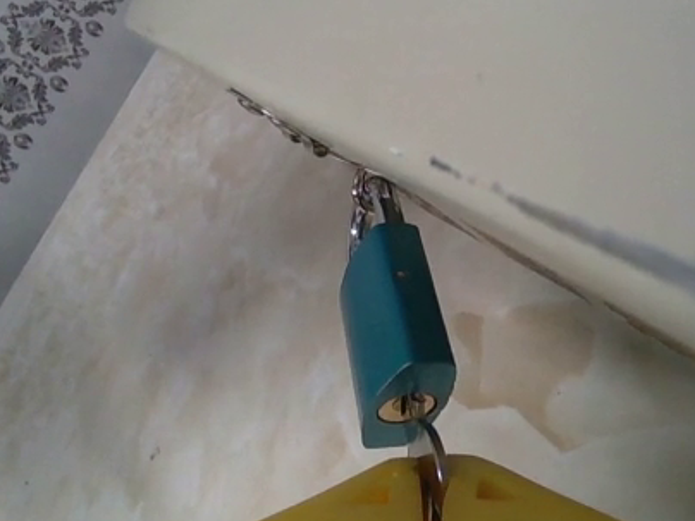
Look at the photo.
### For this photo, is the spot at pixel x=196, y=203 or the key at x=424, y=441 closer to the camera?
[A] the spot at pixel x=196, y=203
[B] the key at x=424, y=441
B

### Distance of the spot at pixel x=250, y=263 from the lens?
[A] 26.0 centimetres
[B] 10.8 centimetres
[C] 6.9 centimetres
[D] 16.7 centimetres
A

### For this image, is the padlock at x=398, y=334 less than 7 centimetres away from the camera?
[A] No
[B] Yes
A

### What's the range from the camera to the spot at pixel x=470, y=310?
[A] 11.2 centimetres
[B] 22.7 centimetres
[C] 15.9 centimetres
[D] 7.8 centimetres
C

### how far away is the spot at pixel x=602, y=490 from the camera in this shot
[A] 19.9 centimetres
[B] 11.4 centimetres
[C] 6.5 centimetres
B

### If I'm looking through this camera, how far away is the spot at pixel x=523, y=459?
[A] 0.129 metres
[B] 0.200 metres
A

